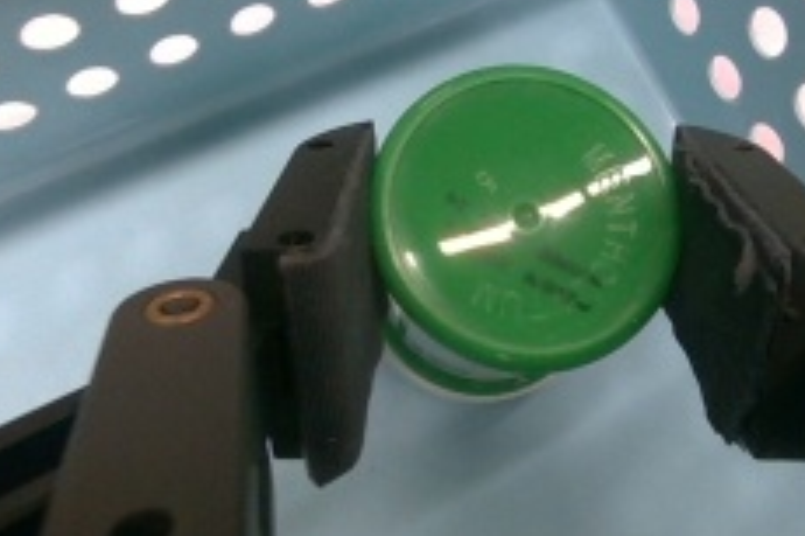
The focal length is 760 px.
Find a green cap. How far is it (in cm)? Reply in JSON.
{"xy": [526, 201], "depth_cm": 8.7}
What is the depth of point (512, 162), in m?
0.088
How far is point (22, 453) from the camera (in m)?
0.069
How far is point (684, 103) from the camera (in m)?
0.156
